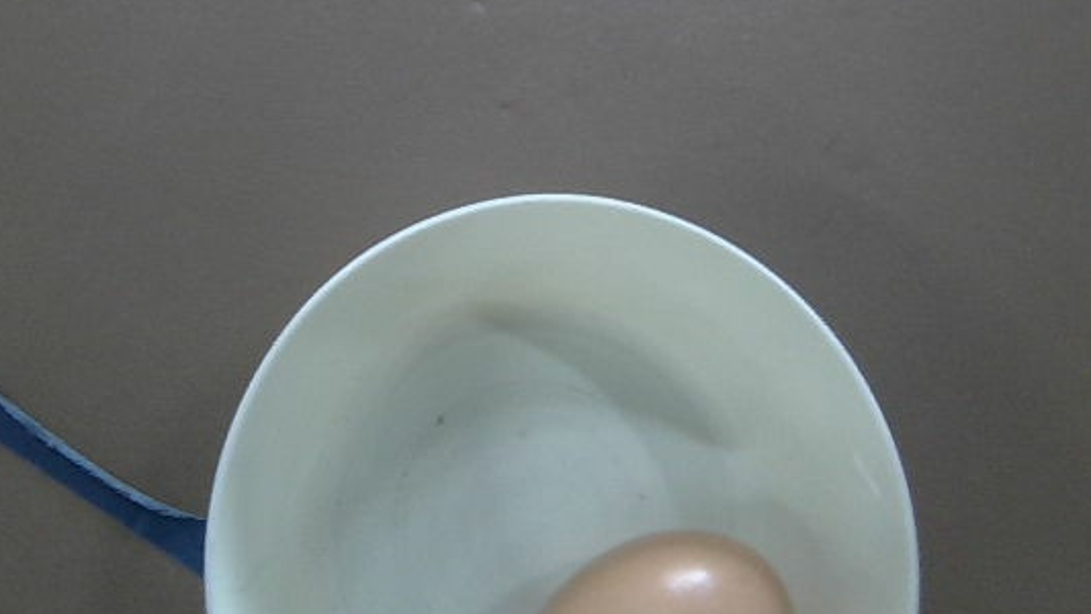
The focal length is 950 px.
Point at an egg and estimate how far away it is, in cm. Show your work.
Position in the image: (668, 590)
Edge pixels: (555, 594), (787, 594)
Apparent size = 787 - 555 = 232 px
True size ≈ 4.4 cm
Distance from the camera = focal length * true size / apparent size = 950 * 4.4 / 232 = 18.0 cm
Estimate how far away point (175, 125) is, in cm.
22.6
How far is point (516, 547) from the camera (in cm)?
19.7
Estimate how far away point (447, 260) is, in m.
0.187
